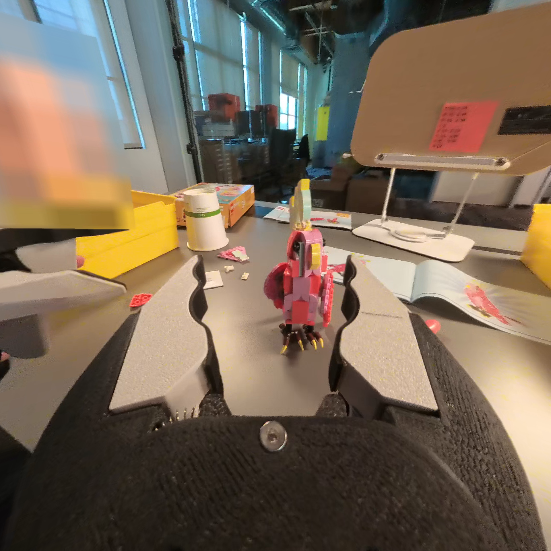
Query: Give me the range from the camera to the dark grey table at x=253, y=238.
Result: Approximately 0.536 meters.
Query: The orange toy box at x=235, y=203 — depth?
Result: Approximately 0.604 meters.
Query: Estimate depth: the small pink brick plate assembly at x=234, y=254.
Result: Approximately 0.447 meters.
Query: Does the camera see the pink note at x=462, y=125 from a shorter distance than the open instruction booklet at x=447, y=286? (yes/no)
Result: No.
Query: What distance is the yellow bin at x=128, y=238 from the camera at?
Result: Approximately 0.387 meters.
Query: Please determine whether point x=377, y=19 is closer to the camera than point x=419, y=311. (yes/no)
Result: No.
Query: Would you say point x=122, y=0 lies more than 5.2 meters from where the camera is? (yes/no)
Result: No.
